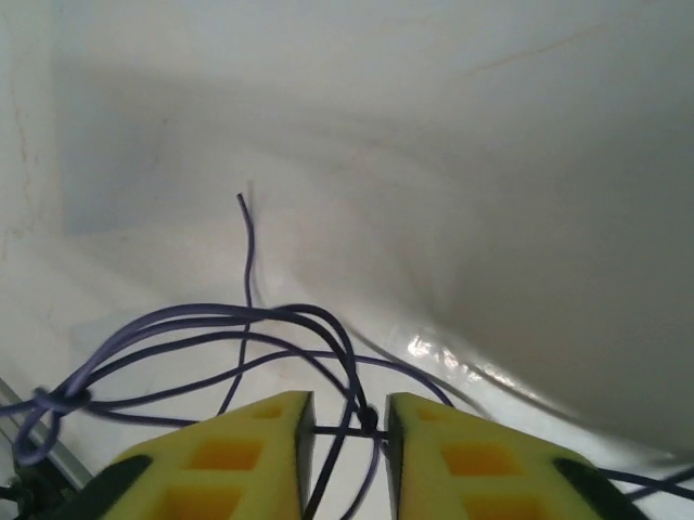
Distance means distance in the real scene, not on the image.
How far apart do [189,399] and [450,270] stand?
0.138 metres

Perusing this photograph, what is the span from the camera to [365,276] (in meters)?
0.123

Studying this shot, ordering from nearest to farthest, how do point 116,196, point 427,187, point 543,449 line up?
point 543,449, point 427,187, point 116,196

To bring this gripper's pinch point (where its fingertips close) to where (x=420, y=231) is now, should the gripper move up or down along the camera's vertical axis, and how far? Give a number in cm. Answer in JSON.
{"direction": "up", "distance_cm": 4.1}

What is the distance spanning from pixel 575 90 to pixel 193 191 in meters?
0.129

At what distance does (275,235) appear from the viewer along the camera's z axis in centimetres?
14.0

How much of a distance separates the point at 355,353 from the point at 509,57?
3.48 inches

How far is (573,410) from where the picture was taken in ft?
0.318

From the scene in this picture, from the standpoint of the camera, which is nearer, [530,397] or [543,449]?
[543,449]

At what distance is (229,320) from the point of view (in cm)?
15.7

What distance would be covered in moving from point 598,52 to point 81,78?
207 mm

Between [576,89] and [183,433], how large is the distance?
0.324 ft

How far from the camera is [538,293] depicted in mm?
97

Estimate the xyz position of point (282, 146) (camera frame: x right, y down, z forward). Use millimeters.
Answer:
(-19, -35, 132)

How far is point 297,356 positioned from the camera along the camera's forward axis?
5.70 inches

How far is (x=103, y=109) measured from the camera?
18.7 centimetres

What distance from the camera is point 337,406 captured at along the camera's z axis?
0.138 m

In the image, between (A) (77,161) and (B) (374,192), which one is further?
(A) (77,161)

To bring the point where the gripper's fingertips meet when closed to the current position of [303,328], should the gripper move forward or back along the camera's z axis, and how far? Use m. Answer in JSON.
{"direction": "forward", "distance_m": 0.047}

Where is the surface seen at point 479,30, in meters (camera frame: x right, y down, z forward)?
(0.030, -0.051, 0.094)

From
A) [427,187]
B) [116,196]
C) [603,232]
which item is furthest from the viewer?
[116,196]

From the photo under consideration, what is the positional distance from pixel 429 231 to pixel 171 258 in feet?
0.379

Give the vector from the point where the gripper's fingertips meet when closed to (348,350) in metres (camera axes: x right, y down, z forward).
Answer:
(0.000, -0.006, 0.036)

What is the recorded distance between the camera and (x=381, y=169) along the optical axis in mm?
114

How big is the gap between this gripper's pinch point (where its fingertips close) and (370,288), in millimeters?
39

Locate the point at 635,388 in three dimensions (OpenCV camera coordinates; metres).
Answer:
(0.061, 0.027, 0.089)
